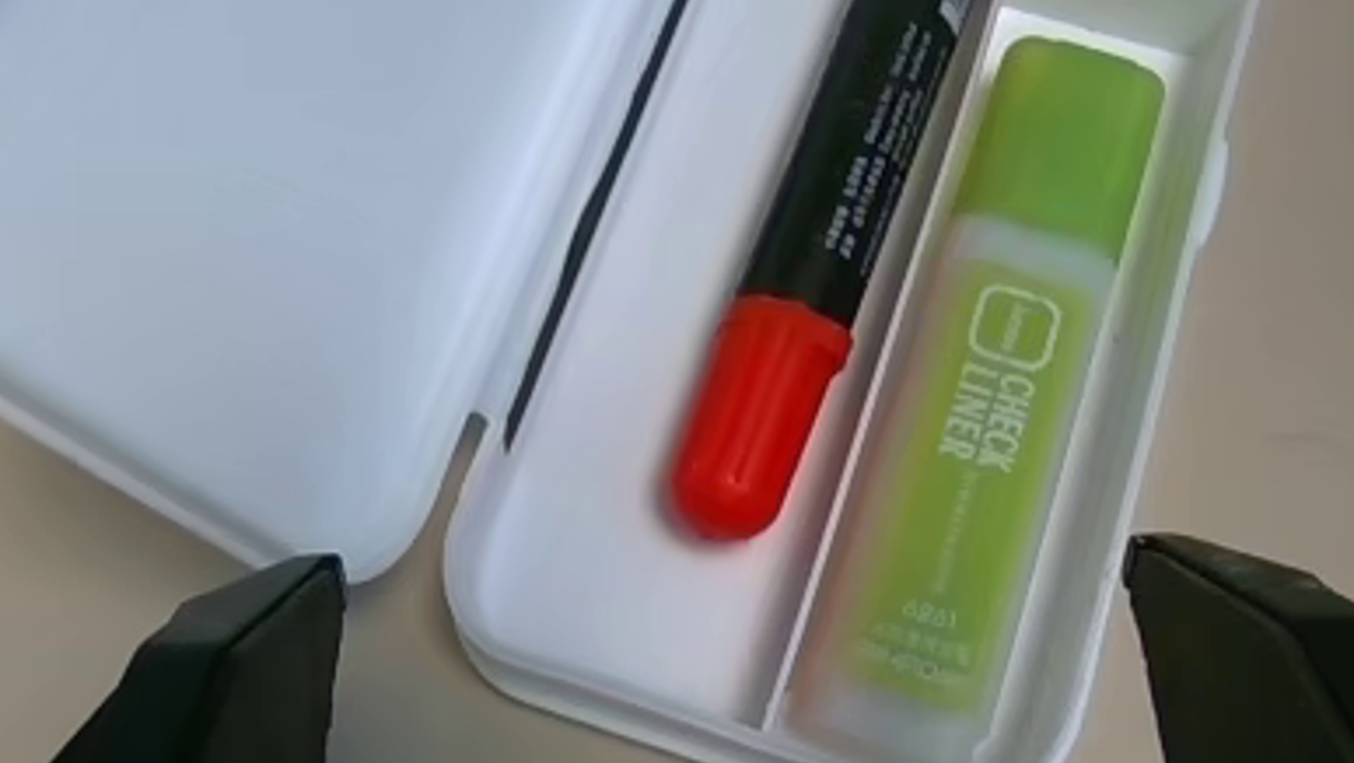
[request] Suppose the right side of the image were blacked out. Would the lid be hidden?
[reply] No.
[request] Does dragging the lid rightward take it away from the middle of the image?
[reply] No.
